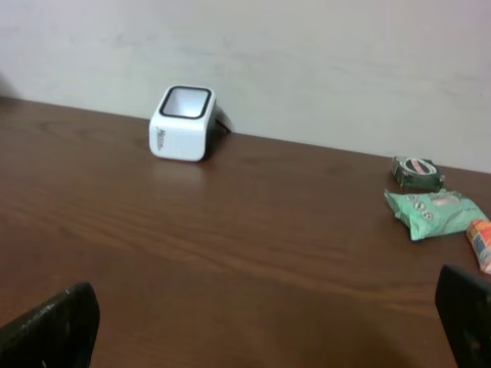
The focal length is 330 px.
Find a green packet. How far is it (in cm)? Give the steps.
Pixel: (439, 214)
Edge pixels: (395, 215), (483, 214)
Size in the image = √((483 - 395)² + (215 - 214)²) = 88 px
Real size ≈ 10.9 cm
Depth = focal length × real size / size in the image = 330 × 10.9 / 88 = 40.9 cm
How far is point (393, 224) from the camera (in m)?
0.423
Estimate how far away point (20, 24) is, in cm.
63.0
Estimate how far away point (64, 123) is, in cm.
62.2
